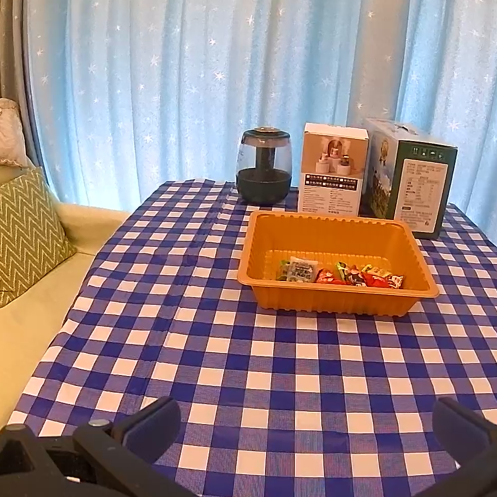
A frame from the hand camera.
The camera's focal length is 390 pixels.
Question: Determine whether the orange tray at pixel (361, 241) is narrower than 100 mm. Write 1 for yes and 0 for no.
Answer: 0

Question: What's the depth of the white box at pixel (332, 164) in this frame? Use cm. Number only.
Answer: 76.5

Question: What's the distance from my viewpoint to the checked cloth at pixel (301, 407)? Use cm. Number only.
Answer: 41.5

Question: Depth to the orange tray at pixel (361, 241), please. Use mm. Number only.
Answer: 670

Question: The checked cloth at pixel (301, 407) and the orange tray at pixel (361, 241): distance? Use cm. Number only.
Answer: 35.6

